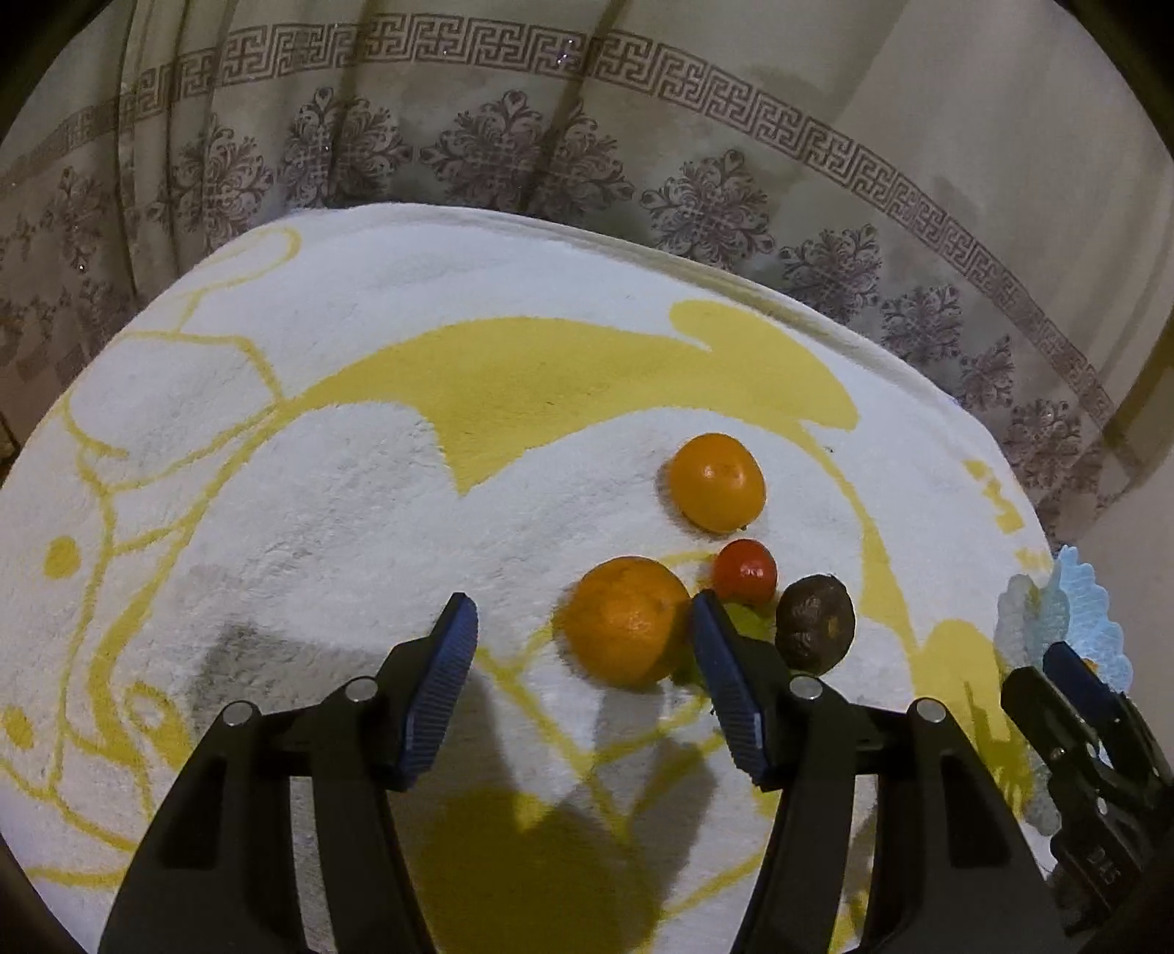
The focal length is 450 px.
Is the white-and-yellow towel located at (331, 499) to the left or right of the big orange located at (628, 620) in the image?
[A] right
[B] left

B

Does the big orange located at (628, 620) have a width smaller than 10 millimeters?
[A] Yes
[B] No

B

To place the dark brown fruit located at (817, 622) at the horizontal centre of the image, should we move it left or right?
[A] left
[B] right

A

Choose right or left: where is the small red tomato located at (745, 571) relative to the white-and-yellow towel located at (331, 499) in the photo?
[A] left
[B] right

B

